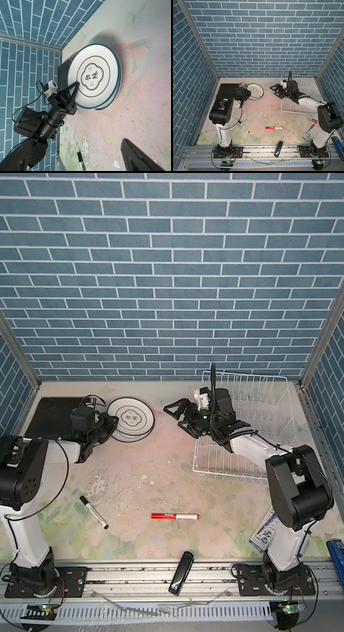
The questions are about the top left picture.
Input: What is the depth gap between the gripper fingertips and the round plate @ (95, 74), along the approach direction only?
Output: ~202 millimeters
Input: side-to-side offset of the round plate @ (95, 74) from fingertips
Output: right by 63 millimeters
